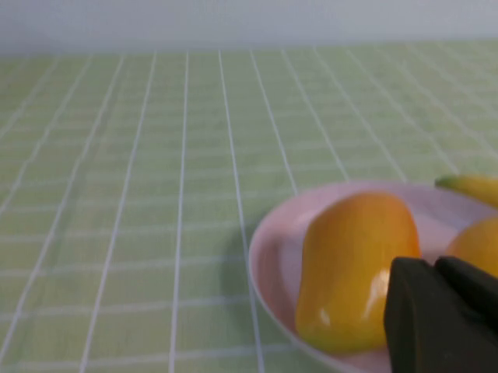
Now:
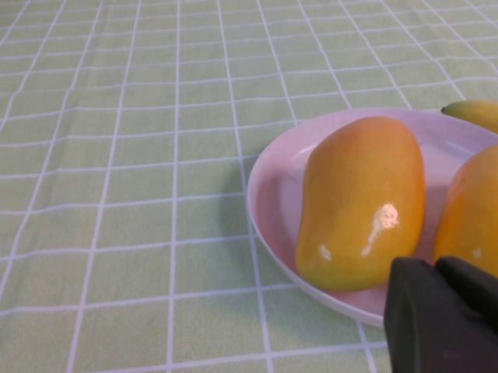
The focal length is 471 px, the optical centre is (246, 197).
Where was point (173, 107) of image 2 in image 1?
[178, 176]
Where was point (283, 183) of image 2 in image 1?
[283, 247]
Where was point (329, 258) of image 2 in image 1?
[328, 321]
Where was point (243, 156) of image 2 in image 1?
[245, 221]
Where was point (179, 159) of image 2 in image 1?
[182, 224]
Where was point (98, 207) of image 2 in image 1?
[102, 269]
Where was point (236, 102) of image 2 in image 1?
[238, 172]
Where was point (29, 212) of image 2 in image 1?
[35, 273]
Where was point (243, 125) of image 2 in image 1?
[244, 192]
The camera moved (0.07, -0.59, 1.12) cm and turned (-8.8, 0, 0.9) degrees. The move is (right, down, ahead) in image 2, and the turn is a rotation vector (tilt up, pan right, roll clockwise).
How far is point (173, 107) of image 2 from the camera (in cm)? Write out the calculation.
In image 1: (178, 176)
Lens distortion: small
Corrected for the turn = (178, 176) rotated by (8.8, 0, -0.9) degrees = (176, 104)
Shift in x = 176 - 173 = 3 px, too small to triangulate
Depth ≈ 40.6 cm
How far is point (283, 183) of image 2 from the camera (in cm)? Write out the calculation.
In image 1: (283, 247)
Lens distortion: small
Corrected for the turn = (283, 247) rotated by (8.8, 0, -0.9) degrees = (283, 174)
Shift in y = 174 - 183 = -9 px, too small to triangulate
Depth ≈ 32.2 cm
